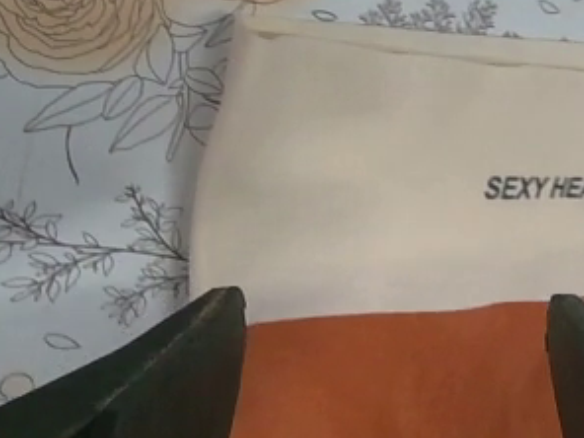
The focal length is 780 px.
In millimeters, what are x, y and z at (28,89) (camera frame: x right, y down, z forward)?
(-52, -26, 161)

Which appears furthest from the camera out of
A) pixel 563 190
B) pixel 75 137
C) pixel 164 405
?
pixel 563 190

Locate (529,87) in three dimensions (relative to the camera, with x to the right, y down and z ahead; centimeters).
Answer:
(6.6, -3.7, 21.0)

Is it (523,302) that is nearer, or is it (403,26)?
(403,26)

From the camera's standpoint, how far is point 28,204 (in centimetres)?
17.1

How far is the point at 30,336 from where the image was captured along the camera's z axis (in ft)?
0.602

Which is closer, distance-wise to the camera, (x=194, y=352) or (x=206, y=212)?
(x=194, y=352)

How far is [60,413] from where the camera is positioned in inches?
3.54

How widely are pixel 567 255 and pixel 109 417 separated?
19.0 cm

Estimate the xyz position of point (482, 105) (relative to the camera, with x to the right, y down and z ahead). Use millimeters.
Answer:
(52, -31, 206)

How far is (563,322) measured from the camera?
13.0cm

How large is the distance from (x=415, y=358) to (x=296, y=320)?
0.042m

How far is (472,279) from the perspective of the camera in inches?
9.04

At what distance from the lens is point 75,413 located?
0.090 metres

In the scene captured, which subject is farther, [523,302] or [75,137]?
[523,302]

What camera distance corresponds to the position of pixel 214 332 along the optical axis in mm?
130

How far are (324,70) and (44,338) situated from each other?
8.9 cm

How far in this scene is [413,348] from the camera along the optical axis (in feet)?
0.746

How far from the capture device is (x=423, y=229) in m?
0.215

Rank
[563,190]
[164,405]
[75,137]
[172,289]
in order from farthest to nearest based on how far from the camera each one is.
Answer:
[563,190] > [172,289] > [75,137] > [164,405]

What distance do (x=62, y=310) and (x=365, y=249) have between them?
0.077 metres

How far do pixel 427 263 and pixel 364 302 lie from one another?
2.2 cm

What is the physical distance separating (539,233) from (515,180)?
0.023 meters
